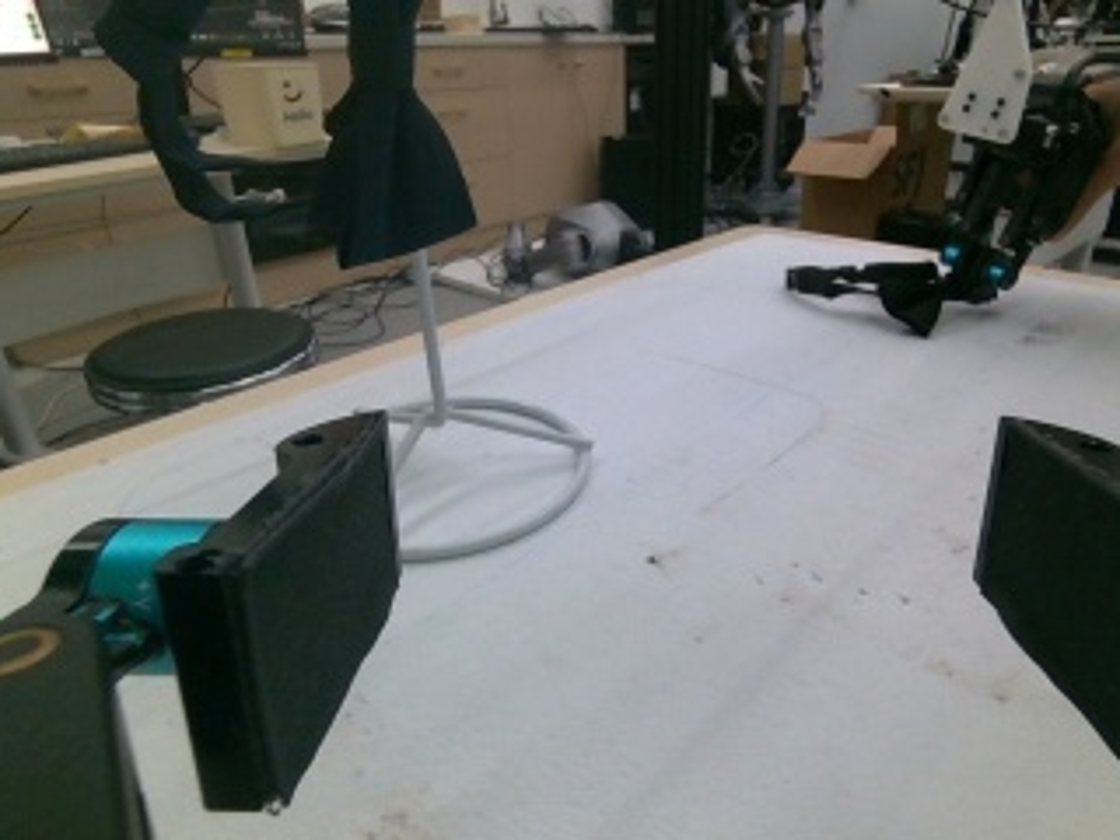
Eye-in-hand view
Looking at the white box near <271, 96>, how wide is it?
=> Around 18 cm across.
